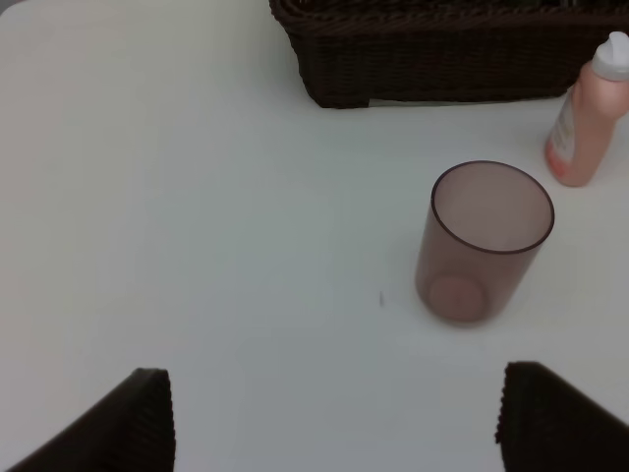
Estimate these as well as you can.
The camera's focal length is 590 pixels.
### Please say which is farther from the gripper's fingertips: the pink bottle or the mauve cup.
the pink bottle

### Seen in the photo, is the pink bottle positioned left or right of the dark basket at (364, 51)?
right

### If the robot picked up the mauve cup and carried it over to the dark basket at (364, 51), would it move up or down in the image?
up

